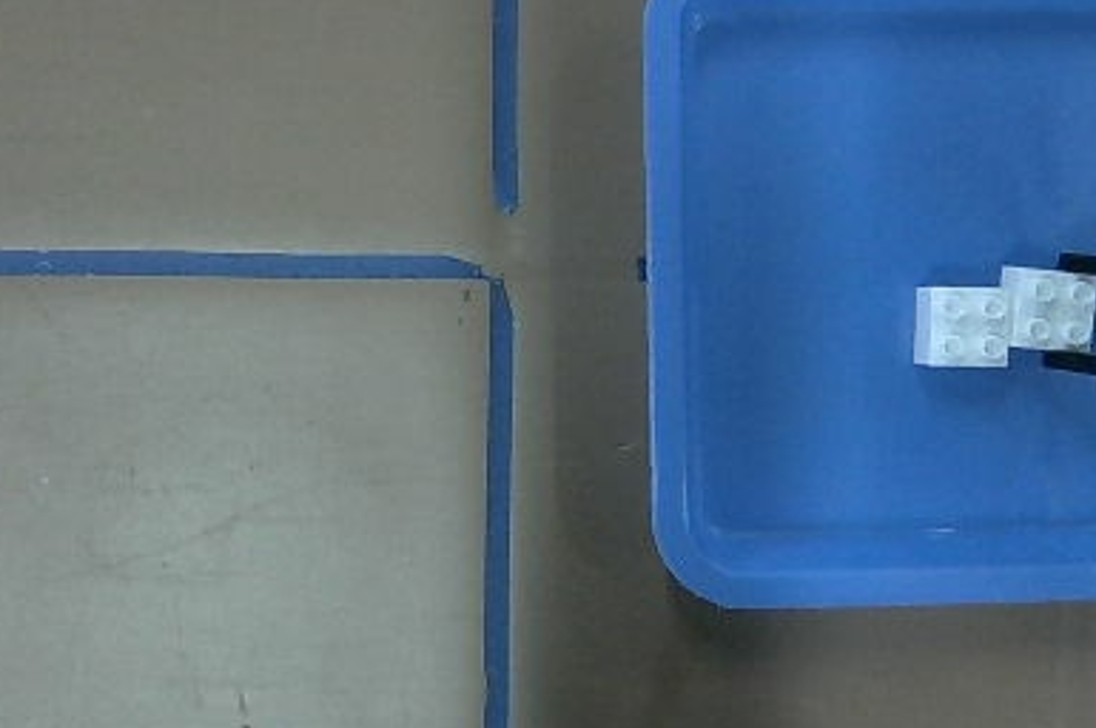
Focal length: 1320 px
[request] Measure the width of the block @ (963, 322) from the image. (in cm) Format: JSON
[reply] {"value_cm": 3.6}
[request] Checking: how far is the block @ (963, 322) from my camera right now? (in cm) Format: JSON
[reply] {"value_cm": 53.1}
